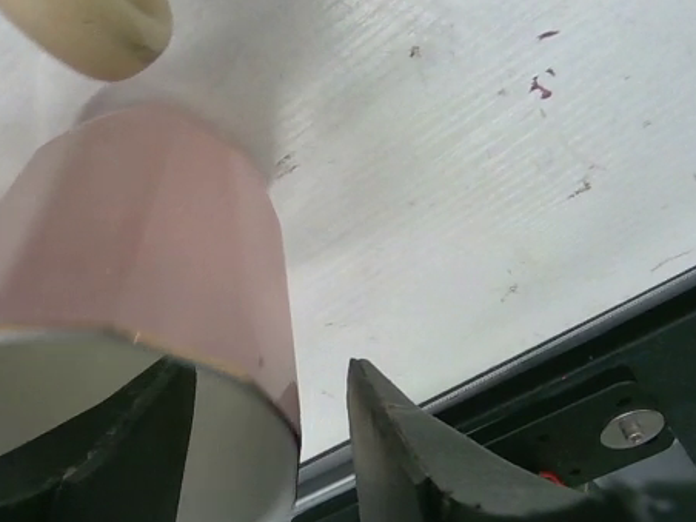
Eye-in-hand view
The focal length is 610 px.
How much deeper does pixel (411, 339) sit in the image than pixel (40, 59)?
Approx. 9 centimetres.
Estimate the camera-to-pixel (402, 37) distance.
Approx. 18 centimetres.
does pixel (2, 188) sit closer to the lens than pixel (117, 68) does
No.
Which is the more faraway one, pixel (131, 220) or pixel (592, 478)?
Pixel (592, 478).
